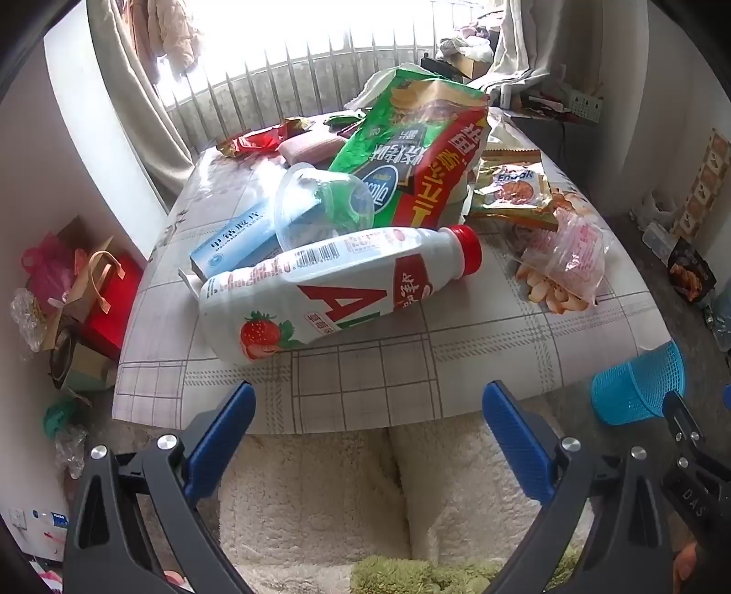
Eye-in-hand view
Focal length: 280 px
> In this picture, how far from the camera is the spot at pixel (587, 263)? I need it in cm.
~19.6 cm.
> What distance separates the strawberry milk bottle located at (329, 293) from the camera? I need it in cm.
~16.6 cm.
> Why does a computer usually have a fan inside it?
The fan moves air over the parts to carry away heat and keep them from overheating.
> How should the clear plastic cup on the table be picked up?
Grip it gently by its sides so the thin plastic doesn't get crushed.
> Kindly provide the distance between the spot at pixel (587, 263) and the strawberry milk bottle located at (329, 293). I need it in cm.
~23.3 cm.
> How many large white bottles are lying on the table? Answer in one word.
One
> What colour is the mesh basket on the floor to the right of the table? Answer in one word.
Blue
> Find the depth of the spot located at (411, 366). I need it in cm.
~18.4 cm.
